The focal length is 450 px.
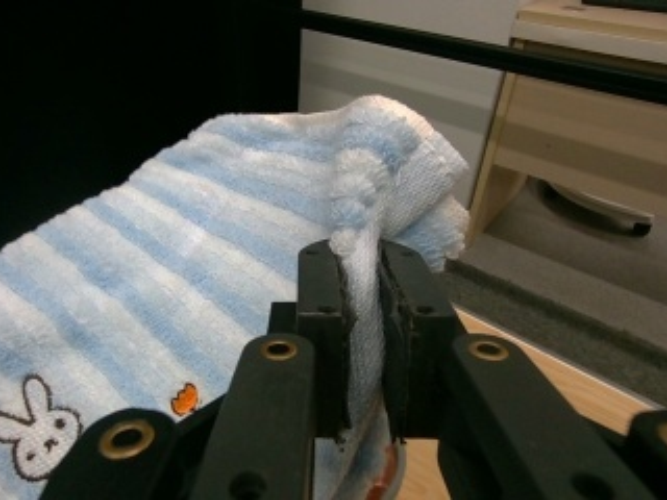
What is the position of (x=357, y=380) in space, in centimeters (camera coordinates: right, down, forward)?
(0.5, 2.6, 8.9)

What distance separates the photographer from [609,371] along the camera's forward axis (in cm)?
118.6

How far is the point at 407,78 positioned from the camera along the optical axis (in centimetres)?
135.5

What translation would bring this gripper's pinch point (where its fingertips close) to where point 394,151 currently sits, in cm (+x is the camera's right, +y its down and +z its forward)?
(1.3, -3.4, 1.4)

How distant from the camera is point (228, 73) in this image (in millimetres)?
1186

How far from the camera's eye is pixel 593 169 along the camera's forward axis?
1.212 m

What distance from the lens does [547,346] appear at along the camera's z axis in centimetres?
124.5

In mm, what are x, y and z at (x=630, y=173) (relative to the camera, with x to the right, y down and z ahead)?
(748, -192, 1165)

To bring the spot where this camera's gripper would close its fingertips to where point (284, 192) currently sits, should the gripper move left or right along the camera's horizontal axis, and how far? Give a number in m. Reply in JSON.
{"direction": "left", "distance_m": 0.023}

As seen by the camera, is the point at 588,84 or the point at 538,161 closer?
the point at 588,84

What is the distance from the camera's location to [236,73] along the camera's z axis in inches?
47.10

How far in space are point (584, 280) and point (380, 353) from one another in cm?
155.2

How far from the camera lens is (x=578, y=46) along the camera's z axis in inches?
42.06

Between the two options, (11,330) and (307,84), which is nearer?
(11,330)

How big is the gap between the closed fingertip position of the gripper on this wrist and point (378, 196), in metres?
0.025

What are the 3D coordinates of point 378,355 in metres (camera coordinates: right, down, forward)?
(0.009, 0.021, 0.091)

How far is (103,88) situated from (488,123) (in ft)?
3.320

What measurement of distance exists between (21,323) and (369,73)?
1.427 metres

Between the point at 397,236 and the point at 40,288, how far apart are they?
0.371 feet

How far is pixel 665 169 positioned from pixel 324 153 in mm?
1251

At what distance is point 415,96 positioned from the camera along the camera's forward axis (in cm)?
136.4

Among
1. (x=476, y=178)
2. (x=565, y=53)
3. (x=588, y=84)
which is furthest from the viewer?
(x=476, y=178)

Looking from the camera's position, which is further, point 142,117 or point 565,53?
point 142,117

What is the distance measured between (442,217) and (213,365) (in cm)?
8.1

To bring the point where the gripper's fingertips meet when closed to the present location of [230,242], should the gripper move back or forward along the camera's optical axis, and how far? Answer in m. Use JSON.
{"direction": "forward", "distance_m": 0.047}

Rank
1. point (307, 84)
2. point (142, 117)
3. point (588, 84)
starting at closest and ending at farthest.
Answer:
point (588, 84) → point (142, 117) → point (307, 84)

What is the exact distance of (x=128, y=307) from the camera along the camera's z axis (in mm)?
140
